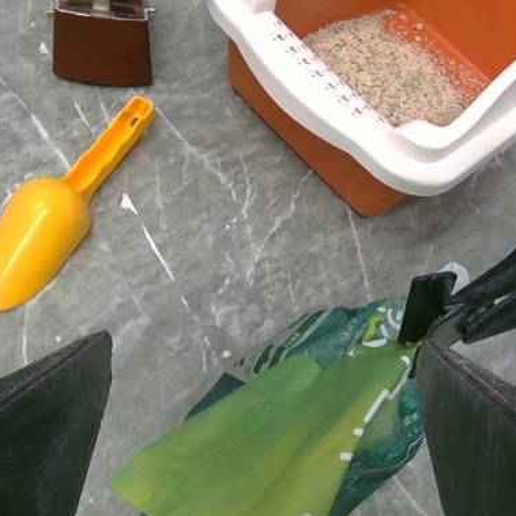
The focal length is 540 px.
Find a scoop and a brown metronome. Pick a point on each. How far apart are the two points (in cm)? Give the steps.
Scoop: at (45, 221), depth ≈ 40.4 cm
Brown metronome: at (100, 3), depth ≈ 46.3 cm
Offset across the image ≈ 20.0 cm
Depth offset = 46.3 - 40.4 = 5.9 cm
Total distance = √(offset across the image² + depth offset²) = √(20.0² + 5.9²) = 20.9 cm
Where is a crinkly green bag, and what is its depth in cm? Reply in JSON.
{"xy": [245, 492], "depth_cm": 22.6}
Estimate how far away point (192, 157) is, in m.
0.51
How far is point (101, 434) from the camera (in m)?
0.38
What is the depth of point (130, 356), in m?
0.41
